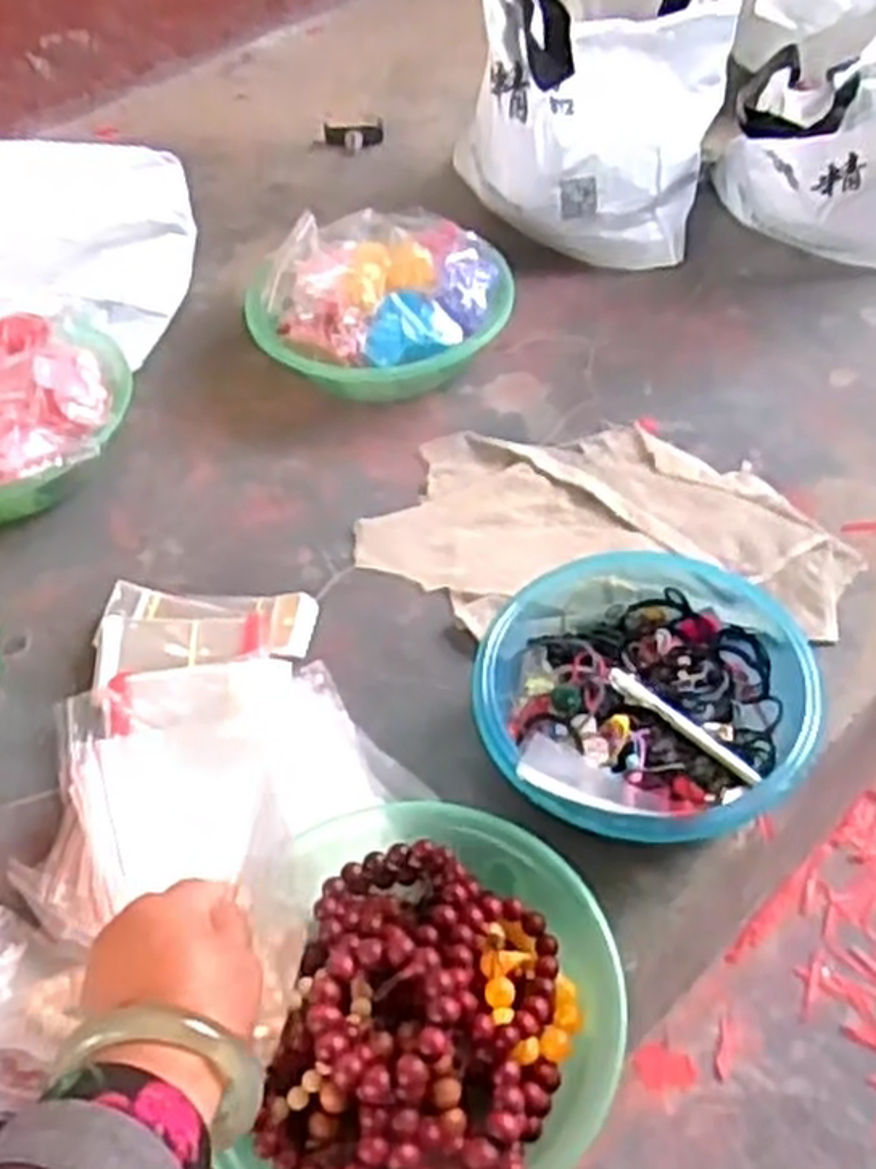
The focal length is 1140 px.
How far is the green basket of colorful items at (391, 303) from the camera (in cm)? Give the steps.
Edge pixels: (244, 305), (514, 305)
Real size ≈ 24.8 cm
Apparent size = 514 − 244 = 270 px
Distance = focal length × real size ÷ apparent size = 1140 × 24.8 ÷ 270 = 104.7 cm
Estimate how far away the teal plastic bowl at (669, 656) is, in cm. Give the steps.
Edge pixels: (471, 698), (823, 698)
Real size ≈ 24.6 cm
Apparent size = 823 − 471 = 352 px
Distance = focal length × real size ÷ apparent size = 1140 × 24.6 ÷ 352 = 79.7 cm
